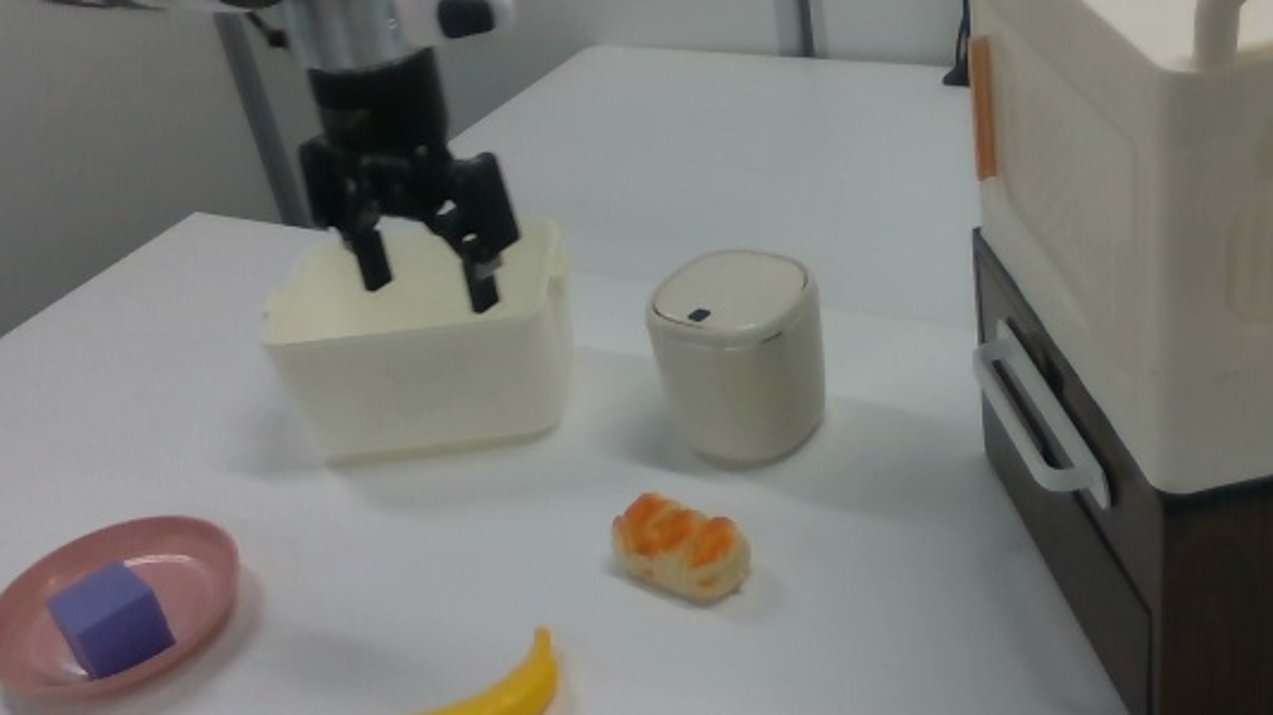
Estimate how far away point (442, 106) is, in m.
0.880
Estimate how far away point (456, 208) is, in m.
0.911
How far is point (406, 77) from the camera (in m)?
0.845
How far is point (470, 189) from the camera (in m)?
0.863
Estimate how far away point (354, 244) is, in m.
0.945
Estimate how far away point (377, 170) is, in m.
0.896
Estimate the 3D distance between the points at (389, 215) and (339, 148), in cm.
6.6
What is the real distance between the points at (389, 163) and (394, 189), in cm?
1.7
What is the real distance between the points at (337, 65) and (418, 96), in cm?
5.2
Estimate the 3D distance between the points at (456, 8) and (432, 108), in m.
0.065
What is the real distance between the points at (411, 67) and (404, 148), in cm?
4.8
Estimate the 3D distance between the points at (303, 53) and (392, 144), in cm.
7.0
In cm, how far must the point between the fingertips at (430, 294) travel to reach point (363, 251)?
5.2
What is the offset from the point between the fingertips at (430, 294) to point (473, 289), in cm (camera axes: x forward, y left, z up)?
-4.0, -3.6, 0.1
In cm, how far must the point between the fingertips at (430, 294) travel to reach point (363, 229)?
6.0
